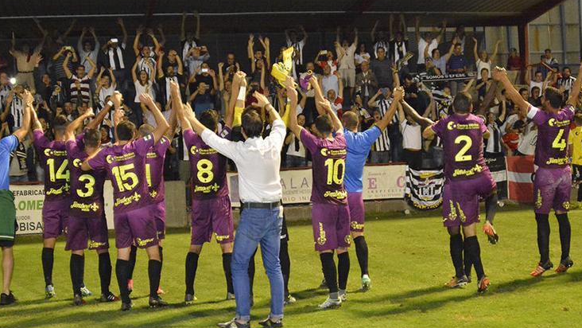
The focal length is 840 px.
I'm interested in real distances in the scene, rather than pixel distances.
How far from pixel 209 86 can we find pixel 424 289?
1397 centimetres

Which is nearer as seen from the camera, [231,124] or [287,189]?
[231,124]

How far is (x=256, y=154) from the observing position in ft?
30.7

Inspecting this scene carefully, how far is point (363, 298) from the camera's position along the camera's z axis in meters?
11.4

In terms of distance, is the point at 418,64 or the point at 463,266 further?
the point at 418,64

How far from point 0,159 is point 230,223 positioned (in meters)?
3.36

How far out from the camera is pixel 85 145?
459 inches

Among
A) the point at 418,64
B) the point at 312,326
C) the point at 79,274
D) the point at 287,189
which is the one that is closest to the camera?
the point at 312,326

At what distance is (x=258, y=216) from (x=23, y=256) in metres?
9.03

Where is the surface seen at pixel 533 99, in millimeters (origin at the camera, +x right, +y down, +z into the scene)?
(7567, -2025, 26079)

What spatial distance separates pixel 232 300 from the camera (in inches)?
456

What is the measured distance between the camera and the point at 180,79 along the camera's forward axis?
24.9 meters

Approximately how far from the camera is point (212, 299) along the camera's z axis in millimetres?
11730

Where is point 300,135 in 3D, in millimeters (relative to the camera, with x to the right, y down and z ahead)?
(125, -354, 10523)

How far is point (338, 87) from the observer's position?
82.9 ft

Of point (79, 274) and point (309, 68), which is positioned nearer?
point (79, 274)

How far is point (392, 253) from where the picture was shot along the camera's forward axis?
15.4 metres

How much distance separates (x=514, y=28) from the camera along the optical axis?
3796 cm

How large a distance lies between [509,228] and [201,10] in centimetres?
1321

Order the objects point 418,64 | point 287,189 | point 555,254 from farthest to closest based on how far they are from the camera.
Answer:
point 418,64
point 287,189
point 555,254

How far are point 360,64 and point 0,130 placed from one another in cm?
1085

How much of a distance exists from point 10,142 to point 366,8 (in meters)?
17.4

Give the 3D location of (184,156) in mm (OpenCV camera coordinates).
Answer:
(-3063, -218, 24259)
